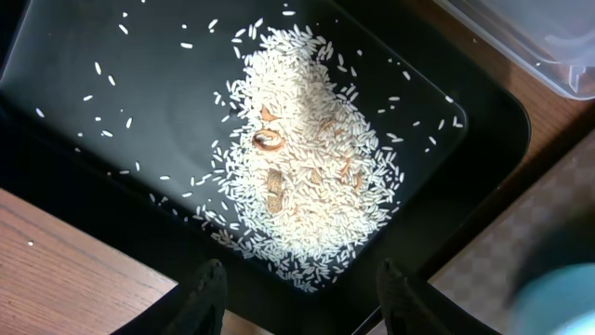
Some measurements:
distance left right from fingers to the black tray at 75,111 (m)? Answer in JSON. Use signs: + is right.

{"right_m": -0.136}

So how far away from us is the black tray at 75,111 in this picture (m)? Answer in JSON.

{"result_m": 0.182}

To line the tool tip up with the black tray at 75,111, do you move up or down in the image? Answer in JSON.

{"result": "up"}

